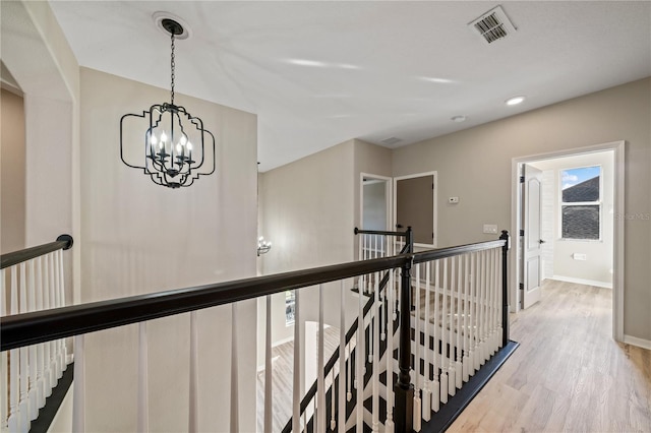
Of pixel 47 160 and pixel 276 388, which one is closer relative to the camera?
pixel 47 160

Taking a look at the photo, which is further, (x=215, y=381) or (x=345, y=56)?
(x=215, y=381)

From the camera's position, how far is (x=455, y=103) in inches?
118

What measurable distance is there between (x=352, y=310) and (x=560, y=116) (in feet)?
12.5

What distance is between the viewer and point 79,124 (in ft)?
7.34

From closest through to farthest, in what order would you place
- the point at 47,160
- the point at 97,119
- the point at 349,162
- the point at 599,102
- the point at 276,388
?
the point at 47,160
the point at 97,119
the point at 599,102
the point at 349,162
the point at 276,388

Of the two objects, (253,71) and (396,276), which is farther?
(396,276)

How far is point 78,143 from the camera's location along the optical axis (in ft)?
7.26

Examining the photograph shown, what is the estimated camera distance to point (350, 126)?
12.2ft

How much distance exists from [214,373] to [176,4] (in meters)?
3.38

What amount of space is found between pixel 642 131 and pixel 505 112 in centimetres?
122

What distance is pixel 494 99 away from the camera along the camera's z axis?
2.90m

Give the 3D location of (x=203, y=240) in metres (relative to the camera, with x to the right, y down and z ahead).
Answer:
(-1.38, 0.27, 2.88)

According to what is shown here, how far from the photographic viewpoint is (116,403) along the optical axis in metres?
2.37

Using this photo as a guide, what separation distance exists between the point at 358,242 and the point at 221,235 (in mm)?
2159

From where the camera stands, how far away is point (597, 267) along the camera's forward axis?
4684 millimetres

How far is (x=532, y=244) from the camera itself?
3631 millimetres

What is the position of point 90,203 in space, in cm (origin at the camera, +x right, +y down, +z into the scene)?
(-213, -11, 229)

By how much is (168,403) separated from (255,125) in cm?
325

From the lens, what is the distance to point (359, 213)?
13.8 feet

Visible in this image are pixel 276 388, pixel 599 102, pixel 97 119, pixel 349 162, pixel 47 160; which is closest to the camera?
pixel 47 160

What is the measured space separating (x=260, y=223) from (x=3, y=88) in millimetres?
4910

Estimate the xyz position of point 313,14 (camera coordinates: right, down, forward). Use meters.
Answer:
(-0.08, -1.35, 1.70)
